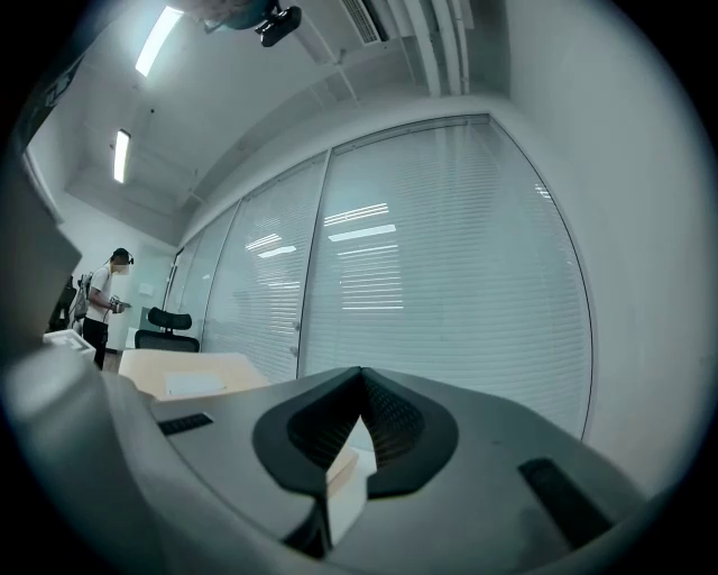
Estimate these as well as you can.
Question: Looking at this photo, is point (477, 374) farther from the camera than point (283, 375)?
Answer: no

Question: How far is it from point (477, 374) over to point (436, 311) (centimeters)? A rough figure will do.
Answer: About 23 cm, straight-line.

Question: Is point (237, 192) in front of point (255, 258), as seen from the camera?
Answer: no

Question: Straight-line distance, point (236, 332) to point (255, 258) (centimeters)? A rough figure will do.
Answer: I'd say 49 cm.

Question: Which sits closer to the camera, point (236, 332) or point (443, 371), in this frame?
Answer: It looks like point (443, 371) is nearer.

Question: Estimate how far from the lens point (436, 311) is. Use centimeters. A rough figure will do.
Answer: That's 51 cm.

